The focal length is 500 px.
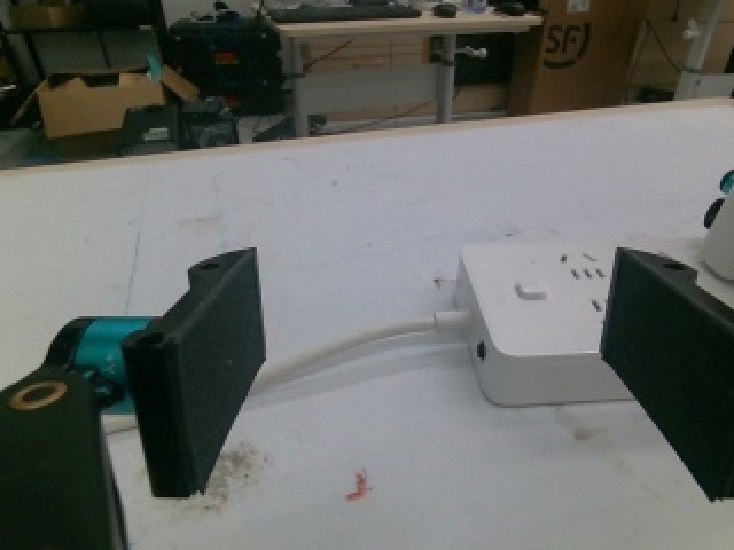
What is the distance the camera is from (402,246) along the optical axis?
12.75 inches

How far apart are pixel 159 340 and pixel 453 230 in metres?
0.287

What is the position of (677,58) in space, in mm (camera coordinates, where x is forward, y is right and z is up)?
(2425, 1569, 1095)

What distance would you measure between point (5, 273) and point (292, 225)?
17.3 cm

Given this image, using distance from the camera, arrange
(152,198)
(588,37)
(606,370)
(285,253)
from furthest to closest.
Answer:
(588,37)
(152,198)
(285,253)
(606,370)

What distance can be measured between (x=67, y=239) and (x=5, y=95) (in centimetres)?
289.6

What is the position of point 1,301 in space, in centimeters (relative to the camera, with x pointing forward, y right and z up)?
(28.3, -20.2, -1.5)

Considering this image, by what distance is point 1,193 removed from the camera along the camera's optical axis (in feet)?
1.318

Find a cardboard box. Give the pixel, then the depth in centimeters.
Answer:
(574,44), 238.8 centimeters

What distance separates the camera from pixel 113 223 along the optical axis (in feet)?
1.169

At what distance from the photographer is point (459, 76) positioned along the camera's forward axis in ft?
8.391

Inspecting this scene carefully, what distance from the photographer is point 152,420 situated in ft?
0.228

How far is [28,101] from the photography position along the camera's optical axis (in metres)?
2.585

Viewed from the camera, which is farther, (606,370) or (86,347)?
(606,370)

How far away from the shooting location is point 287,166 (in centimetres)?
43.8

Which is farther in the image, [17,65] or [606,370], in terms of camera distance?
[17,65]

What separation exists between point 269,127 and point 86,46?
1.127m

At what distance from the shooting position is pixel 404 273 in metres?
0.297
